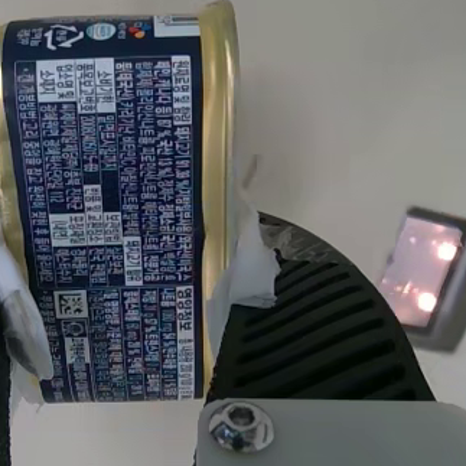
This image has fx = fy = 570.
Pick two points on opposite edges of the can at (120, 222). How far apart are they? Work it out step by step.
Real span ≈ 7.7 cm
Opposite edges: (105, 15), (133, 400)
Apparent span = √((133 - 105)² + (400 - 15)²) = 386 px
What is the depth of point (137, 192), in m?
0.103
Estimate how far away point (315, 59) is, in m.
0.199
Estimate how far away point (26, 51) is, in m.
0.095
